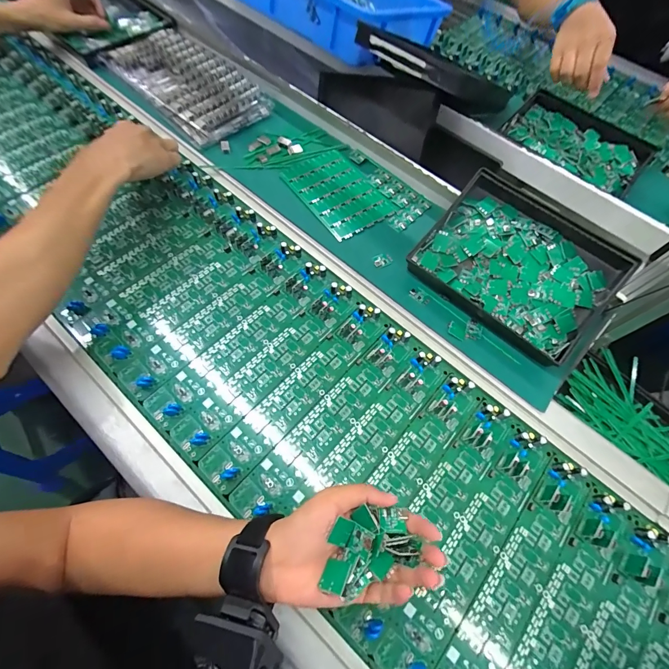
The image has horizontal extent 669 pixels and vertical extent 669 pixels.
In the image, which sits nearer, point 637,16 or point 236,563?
point 236,563

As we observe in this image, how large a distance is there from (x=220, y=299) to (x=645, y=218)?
25.13 inches

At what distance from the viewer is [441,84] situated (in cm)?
49.3

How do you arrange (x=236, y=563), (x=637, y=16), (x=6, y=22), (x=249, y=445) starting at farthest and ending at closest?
1. (x=637, y=16)
2. (x=6, y=22)
3. (x=249, y=445)
4. (x=236, y=563)

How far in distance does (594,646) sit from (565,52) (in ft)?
2.685

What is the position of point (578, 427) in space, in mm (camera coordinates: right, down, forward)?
(287, 109, 406)

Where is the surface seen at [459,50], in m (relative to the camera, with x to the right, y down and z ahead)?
(0.281, -0.640, 0.777)

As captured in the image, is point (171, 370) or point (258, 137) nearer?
point (171, 370)

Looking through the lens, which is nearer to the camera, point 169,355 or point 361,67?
point 169,355

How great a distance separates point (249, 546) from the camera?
26.0 cm

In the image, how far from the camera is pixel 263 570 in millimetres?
254

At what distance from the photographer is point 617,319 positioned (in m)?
0.482

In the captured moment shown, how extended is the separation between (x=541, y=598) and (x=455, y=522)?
0.100 meters

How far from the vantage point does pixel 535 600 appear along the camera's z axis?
0.336 m

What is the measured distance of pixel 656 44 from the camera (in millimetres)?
771

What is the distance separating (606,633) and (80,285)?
697mm

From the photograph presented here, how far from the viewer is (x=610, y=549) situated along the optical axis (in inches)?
14.17

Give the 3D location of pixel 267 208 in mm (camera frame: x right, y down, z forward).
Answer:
(-101, -191, 523)

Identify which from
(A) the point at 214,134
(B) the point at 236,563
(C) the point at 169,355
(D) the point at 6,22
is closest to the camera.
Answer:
(B) the point at 236,563

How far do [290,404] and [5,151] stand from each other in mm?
646

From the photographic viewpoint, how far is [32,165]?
54.6 centimetres

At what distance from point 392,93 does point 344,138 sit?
0.150 m

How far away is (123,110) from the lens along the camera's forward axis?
621mm
